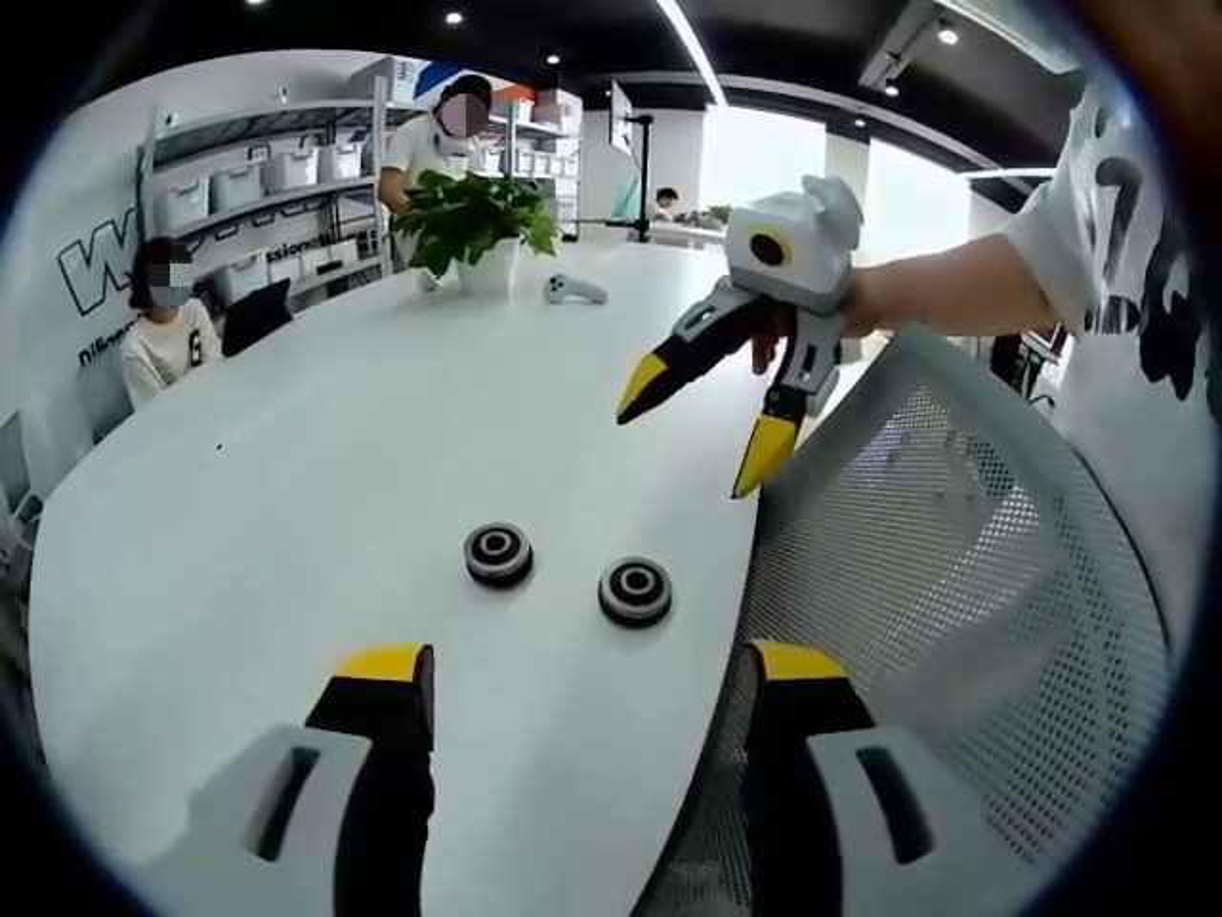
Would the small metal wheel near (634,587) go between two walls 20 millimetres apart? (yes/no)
no
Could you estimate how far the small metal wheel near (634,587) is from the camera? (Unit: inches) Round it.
about 9 inches
